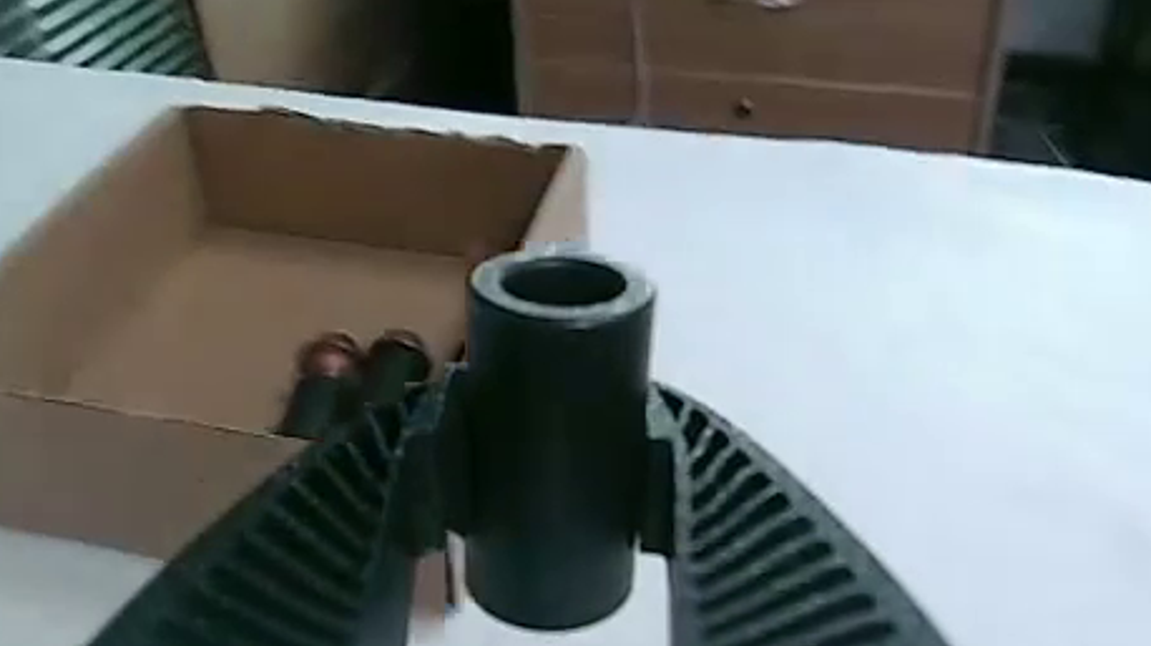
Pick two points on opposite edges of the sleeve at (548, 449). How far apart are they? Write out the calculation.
True size ≈ 4.5 cm
Edges: (545, 629), (552, 250)
Size in the image = √((552 − 545)² + (629 − 250)²) = 379 px
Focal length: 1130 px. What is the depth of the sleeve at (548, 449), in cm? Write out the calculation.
Depth = focal length × true size ÷ size in the image = 1130 × 4.5 ÷ 379 = 13.4 cm
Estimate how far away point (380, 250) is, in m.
0.417
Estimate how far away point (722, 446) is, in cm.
12.2
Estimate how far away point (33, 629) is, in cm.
28.1
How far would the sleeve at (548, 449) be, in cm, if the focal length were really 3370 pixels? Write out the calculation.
Depth = focal length × true size ÷ size in the image = 3370 × 4.5 ÷ 379 = 40.0 cm
